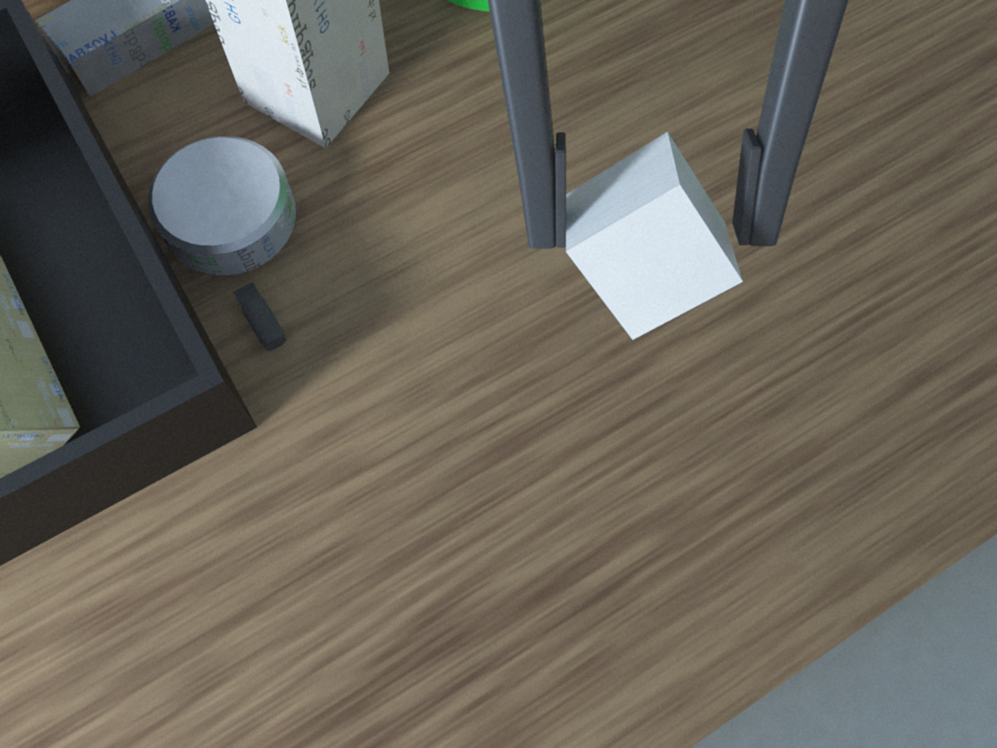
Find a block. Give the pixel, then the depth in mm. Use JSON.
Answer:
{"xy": [650, 238], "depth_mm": 205}

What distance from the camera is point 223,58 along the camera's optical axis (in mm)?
642

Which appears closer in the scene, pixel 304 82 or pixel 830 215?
pixel 304 82

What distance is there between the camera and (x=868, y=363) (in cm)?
56.3

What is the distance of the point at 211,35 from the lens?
0.650m

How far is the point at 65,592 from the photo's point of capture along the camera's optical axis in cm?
50.6

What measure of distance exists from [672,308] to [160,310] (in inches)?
16.97

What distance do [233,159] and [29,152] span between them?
5.93 inches

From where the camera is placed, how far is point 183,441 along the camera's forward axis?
50.6 centimetres

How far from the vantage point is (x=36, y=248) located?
0.582m

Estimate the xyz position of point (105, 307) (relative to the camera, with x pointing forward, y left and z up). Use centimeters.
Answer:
(56.7, 24.1, 4.1)

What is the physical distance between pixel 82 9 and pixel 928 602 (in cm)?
62.1

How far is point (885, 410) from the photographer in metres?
0.552

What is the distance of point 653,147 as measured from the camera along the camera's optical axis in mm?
218

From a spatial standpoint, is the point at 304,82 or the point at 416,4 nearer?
the point at 304,82

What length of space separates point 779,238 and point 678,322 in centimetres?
9.2

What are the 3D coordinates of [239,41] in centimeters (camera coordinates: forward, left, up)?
(55.9, 15.7, 20.2)

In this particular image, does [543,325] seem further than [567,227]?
Yes
